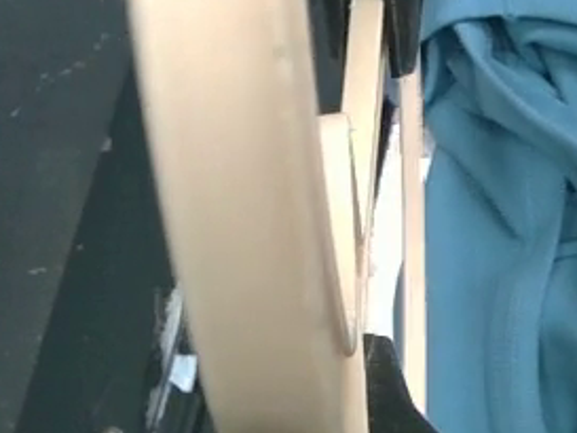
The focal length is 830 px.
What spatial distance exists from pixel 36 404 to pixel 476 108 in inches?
8.88

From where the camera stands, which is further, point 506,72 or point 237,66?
point 506,72

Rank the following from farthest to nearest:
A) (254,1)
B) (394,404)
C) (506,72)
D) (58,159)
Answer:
1. (58,159)
2. (506,72)
3. (394,404)
4. (254,1)

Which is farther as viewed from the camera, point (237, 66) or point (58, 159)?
point (58, 159)

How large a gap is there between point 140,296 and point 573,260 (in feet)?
0.611

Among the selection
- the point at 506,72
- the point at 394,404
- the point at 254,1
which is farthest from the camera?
the point at 506,72

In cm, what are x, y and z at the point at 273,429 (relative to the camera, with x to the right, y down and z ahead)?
(-0.1, 1.7, 6.6)

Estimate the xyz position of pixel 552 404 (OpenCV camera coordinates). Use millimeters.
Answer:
(98, 70, 296)

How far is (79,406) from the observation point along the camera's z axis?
1.193 feet

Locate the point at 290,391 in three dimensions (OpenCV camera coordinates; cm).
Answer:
(0.0, 1.4, 6.5)

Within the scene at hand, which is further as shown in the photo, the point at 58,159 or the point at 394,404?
the point at 58,159

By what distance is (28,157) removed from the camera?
414 mm

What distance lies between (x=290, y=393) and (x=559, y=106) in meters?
0.273

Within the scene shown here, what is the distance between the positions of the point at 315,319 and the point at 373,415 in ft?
0.150

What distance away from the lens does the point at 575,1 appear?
1.024ft

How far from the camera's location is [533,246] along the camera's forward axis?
0.317m

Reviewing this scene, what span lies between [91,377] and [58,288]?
4.6cm

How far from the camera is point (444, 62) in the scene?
0.334m

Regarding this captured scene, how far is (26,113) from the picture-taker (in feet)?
1.390

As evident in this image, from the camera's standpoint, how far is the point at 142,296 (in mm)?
373

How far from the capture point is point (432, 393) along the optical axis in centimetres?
30.9

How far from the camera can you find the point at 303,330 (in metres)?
0.062
